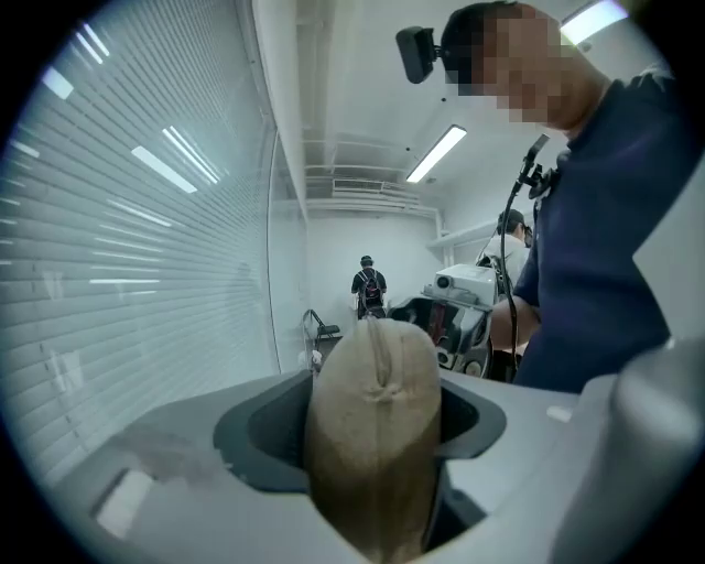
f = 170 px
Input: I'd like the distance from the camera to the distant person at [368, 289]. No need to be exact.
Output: About 2.5 meters from the camera.
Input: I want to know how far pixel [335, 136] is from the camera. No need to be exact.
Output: 1.9 meters.
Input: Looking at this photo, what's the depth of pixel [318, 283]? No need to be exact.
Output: That's 3.2 meters.
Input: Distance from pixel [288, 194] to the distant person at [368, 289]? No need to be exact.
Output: Roughly 1.7 meters in a straight line.
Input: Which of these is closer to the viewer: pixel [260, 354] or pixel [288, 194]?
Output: Pixel [260, 354] is closer.
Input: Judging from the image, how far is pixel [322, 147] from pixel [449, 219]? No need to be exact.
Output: About 2.9 meters, straight-line.
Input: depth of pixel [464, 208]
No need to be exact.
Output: 2.8 meters or so.
